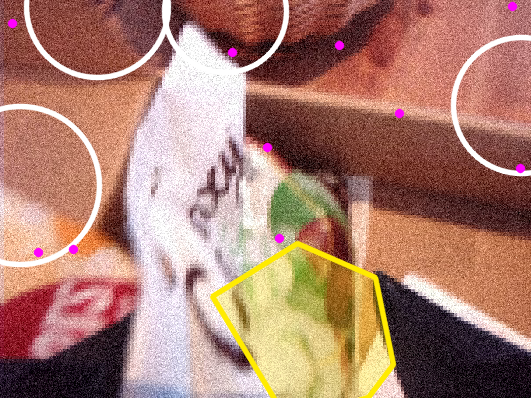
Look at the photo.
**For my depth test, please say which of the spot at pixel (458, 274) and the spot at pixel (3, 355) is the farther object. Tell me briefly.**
The spot at pixel (458, 274), I'd say.

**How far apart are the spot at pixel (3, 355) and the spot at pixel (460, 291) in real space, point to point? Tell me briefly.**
That's roughly 7.5 inches.

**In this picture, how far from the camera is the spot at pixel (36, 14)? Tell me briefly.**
It's 5.6 inches away.

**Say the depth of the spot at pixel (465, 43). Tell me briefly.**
I'd say 9.4 inches.

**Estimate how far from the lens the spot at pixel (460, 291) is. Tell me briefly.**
I'd say 7.5 inches.

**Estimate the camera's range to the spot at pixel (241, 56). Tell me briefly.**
Approximately 9.5 inches.

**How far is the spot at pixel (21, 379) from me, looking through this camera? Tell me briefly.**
The depth is 2.2 inches.

